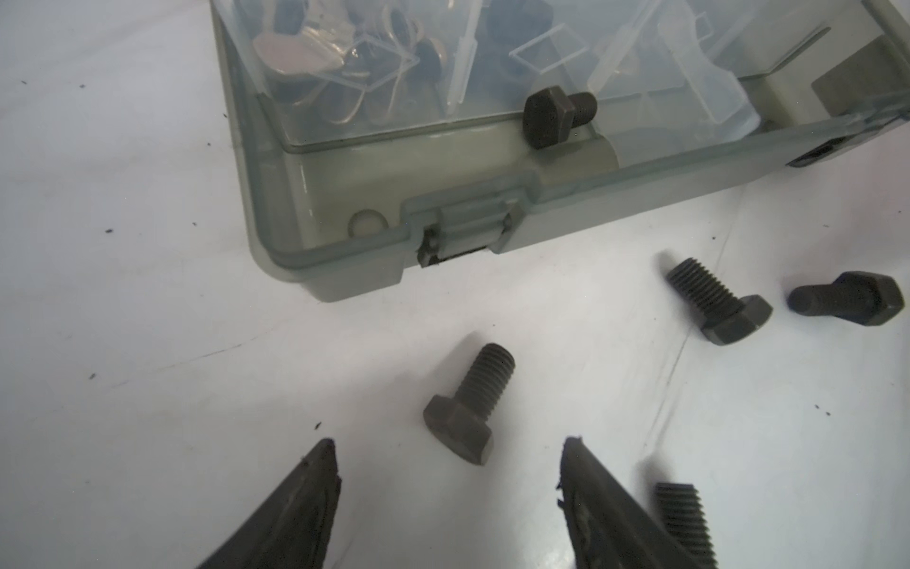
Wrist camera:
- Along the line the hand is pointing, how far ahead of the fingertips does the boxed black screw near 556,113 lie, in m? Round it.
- 0.09 m forward.
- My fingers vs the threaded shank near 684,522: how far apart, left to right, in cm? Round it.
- It comes to 8 cm right.
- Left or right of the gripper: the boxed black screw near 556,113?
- right
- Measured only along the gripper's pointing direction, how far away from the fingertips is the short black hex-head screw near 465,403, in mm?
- 12 mm more.
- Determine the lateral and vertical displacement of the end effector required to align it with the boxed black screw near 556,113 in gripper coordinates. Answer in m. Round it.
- It's 0.05 m right and 0.08 m up.
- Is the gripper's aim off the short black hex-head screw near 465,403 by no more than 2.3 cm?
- Yes
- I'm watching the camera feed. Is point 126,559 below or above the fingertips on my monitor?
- Point 126,559 appears below the fingertips in the image.
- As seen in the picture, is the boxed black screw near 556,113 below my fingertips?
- No.
